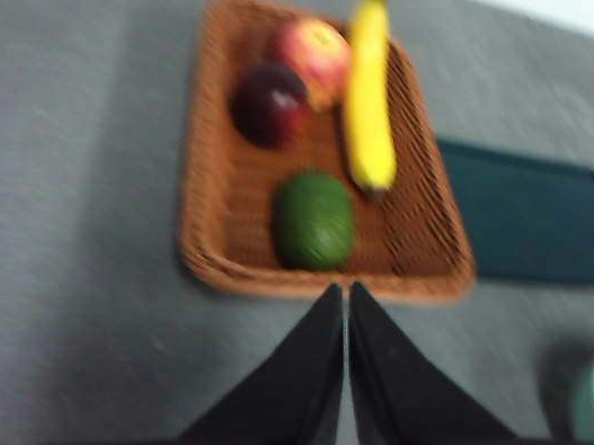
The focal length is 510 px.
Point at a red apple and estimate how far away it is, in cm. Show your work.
Pixel: (313, 56)
Edges: (293, 22), (342, 91)
Size in the image = sqrt((342 - 293)^2 + (91 - 22)^2) = 85 px
Real size: about 7.2 cm
Distance = focal length * real size / size in the image = 510 * 7.2 / 85 = 43.2 cm
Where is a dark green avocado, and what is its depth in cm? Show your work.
Pixel: (313, 221)
Edges: (272, 220), (353, 220)
Size in the image = 353 - 272 = 81 px
Real size: about 5.6 cm
Distance = focal length * real size / size in the image = 510 * 5.6 / 81 = 35.3 cm
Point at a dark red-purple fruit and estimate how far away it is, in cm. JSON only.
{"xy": [268, 104], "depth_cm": 38.3}
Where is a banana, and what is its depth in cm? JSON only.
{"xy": [369, 86], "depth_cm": 45.0}
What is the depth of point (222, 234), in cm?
35.2
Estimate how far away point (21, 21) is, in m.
0.417
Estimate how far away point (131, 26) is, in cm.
46.4
